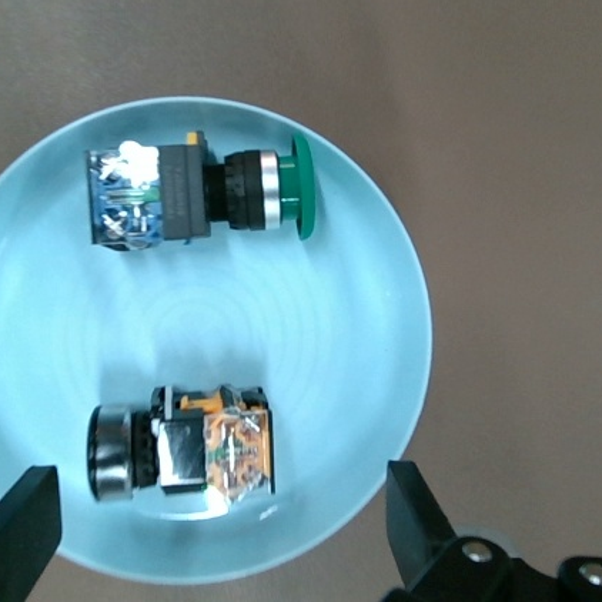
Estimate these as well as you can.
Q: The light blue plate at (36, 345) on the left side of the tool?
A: Yes
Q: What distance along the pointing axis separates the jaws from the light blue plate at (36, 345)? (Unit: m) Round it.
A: Around 0.05 m
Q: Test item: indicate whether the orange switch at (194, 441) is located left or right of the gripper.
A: Left
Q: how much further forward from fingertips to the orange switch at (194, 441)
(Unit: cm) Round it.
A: Around 3 cm
